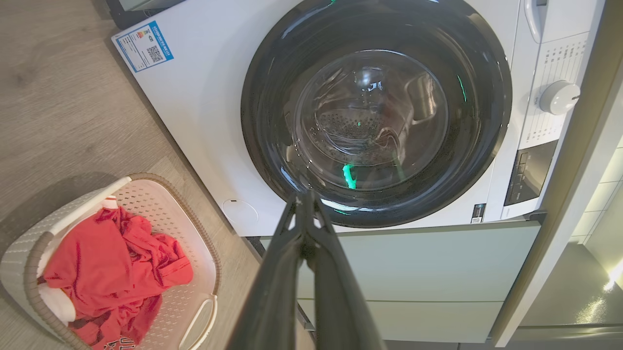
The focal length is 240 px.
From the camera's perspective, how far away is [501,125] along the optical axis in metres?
0.385

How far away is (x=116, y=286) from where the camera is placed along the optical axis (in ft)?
1.210

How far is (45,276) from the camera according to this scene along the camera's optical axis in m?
0.301

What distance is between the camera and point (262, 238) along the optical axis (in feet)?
2.564

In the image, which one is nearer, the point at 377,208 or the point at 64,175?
the point at 64,175

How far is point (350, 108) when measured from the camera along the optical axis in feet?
1.553

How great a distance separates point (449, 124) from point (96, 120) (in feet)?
2.163

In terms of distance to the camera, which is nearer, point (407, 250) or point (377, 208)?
point (377, 208)

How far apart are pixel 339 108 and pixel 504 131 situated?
28.6 cm

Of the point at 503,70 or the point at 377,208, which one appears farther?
the point at 377,208

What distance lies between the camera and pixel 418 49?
0.368 meters

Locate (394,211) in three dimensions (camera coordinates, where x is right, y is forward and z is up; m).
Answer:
(0.190, 0.538, -0.098)

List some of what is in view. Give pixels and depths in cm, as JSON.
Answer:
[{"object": "basket", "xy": [155, 194], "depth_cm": 41.0}]

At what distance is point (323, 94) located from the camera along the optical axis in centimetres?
46.3

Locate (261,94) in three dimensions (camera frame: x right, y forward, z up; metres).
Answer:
(-0.089, 0.435, 0.133)

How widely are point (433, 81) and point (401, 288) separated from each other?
727 mm

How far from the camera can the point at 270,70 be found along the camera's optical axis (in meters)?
0.407

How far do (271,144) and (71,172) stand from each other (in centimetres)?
34.7
